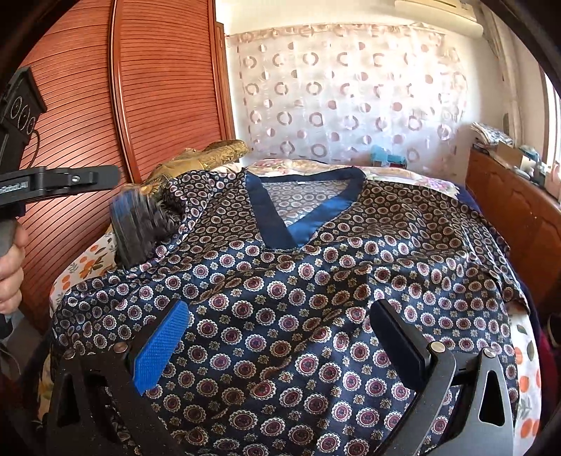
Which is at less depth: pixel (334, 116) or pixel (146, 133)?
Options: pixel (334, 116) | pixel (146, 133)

pixel (146, 133)

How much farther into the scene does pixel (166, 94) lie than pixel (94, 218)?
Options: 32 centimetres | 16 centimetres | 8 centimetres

16 centimetres

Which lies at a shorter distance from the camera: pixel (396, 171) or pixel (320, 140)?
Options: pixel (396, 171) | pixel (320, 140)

pixel (396, 171)

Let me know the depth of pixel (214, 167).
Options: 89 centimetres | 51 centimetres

51 centimetres

